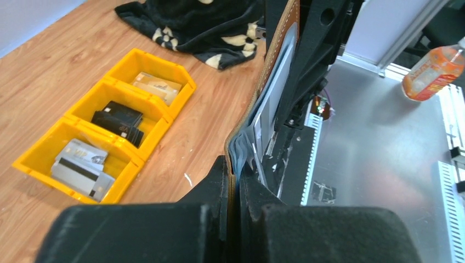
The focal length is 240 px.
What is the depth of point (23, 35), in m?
0.65
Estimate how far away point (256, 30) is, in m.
0.72
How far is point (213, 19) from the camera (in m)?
0.65
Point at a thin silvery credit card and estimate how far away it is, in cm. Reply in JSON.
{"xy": [76, 149], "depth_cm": 49.3}
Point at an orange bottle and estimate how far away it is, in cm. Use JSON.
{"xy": [438, 68], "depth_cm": 65.3}
